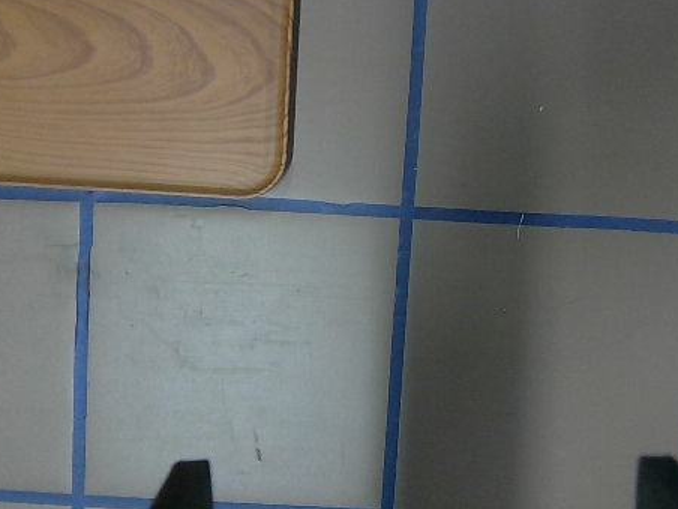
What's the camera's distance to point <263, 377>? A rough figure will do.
0.54 m
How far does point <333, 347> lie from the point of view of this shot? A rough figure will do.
0.54 m
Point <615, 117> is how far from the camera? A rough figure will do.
0.51 m
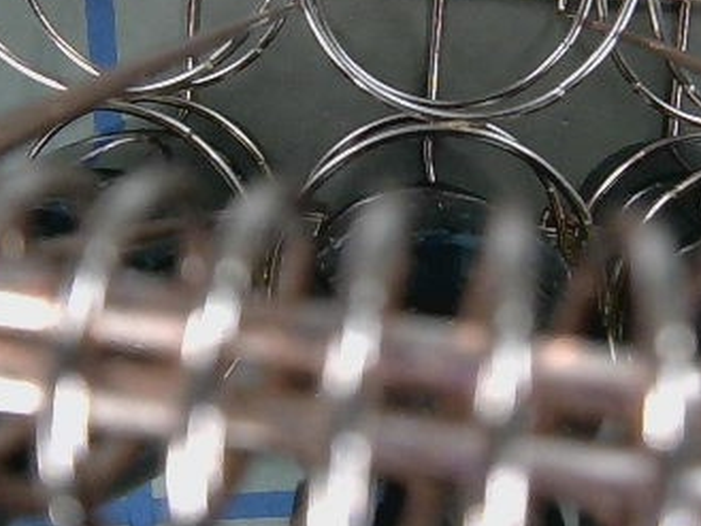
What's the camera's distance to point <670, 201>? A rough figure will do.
0.23 m
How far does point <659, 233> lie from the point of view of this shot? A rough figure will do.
0.19 m
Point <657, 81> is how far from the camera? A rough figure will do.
0.35 m
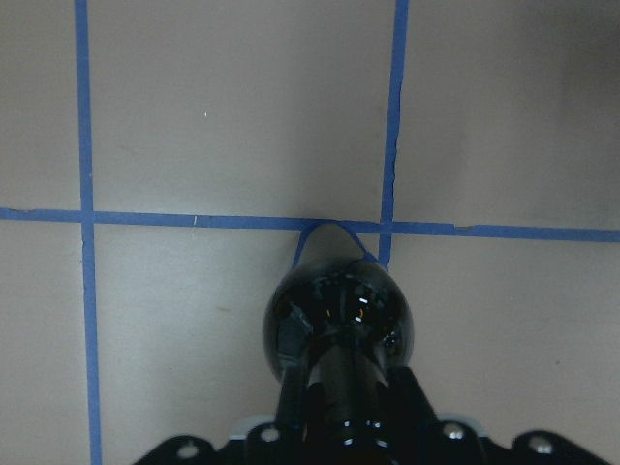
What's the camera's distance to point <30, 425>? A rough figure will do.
0.40 m
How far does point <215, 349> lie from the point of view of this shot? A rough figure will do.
0.38 m
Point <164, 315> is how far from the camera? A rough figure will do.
0.38 m
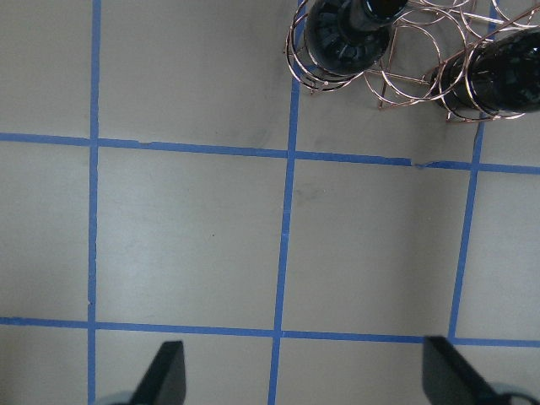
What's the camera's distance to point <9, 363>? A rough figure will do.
0.52 m
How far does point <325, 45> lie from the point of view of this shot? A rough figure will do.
0.32 m
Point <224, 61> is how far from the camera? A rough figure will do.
0.47 m
